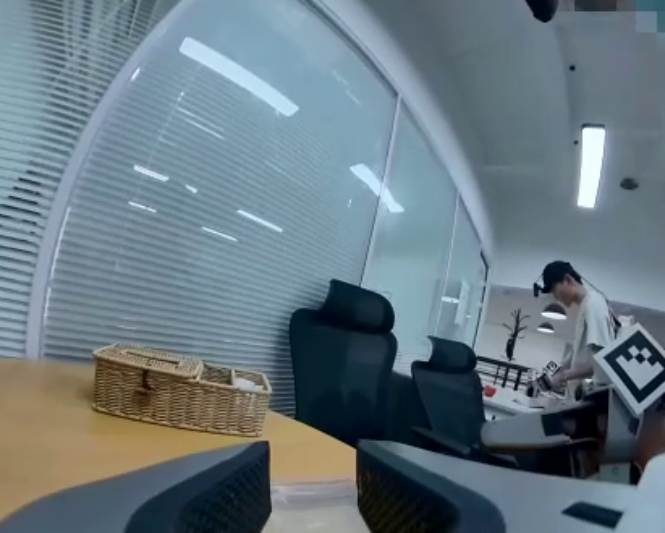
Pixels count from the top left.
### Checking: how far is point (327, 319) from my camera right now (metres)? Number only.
0.907

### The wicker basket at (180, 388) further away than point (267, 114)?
no

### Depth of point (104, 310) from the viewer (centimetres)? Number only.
46.9

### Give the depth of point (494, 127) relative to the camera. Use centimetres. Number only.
249.3

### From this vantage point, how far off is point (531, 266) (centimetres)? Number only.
311.1

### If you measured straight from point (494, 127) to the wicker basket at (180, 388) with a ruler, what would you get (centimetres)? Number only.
354.0

